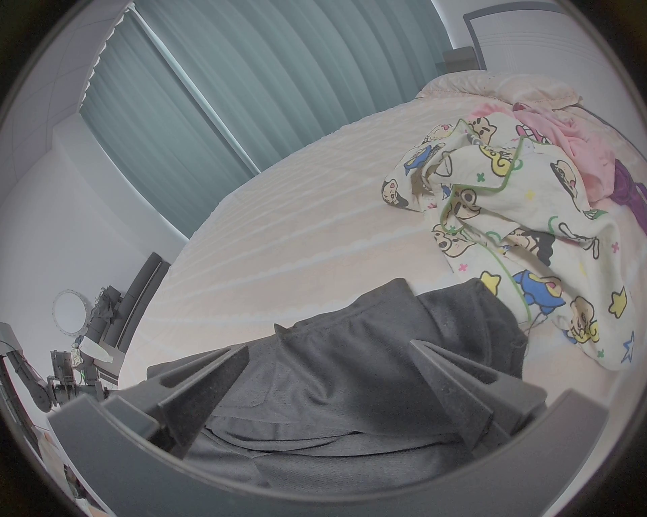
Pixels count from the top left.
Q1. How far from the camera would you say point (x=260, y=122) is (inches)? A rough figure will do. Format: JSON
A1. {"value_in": 42}

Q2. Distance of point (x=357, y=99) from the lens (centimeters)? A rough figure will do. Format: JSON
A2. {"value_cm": 94}

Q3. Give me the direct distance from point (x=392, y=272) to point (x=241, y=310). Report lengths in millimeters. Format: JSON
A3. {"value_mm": 225}

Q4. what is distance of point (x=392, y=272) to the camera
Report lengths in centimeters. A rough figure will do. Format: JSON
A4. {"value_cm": 17}

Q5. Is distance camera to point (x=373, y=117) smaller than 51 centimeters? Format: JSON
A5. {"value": false}

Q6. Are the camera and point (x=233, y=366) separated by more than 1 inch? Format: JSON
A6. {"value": true}

